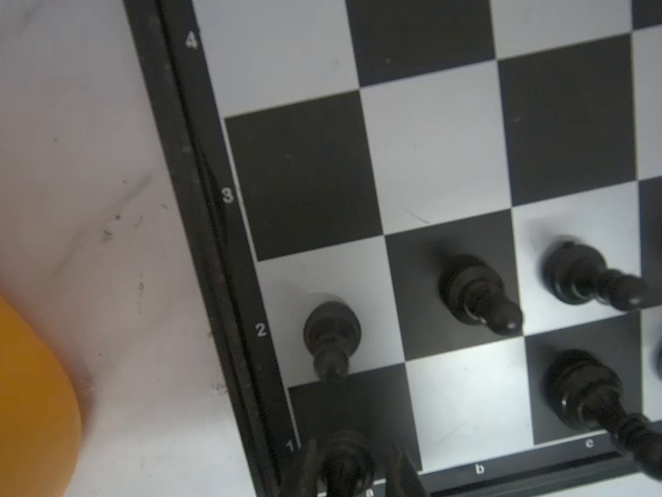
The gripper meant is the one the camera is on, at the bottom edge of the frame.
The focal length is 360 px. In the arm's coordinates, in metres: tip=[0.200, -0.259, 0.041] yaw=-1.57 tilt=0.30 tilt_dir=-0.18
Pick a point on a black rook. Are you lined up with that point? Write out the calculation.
Black rook: at (345, 469)
Where the gripper would land: (350, 470)
Offset right in the picture ≈ -0.001 m
Offset up in the picture ≈ 0.001 m
Picture right, in the arm's axes = (cos(yaw), sin(yaw)) = (cos(-1.57), sin(-1.57)) = (0.001, -1.000)
Picture up, in the arm's axes = (-sin(yaw), cos(yaw)) = (1.000, 0.001)
Move = offset right × picture right + offset up × picture up = -0.001 × (0.001, -1.000) + 0.001 × (1.000, 0.001) = (0.001, 0.001) m
New position = tip + move = (0.200, -0.259) + (0.001, 0.001) = (0.201, -0.258) m
Distance to move = √(0.001² + 0.001²) = 0.001 m
Lined up (within 0.02 m)? 0.001 < 0.02, so yes
